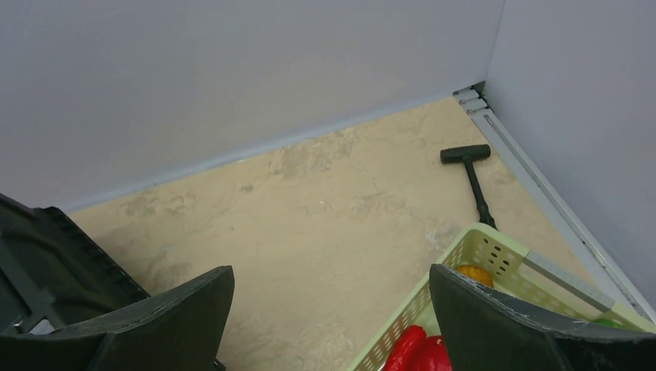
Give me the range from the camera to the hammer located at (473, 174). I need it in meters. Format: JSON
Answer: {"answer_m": 0.494}
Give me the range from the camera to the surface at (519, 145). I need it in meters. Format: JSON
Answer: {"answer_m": 0.580}
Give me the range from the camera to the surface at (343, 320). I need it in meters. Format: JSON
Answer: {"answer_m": 0.419}
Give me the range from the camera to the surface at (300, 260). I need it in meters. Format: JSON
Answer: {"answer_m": 0.477}
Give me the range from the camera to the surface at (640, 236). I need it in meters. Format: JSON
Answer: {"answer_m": 0.396}
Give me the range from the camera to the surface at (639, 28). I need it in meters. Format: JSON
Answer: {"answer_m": 0.334}
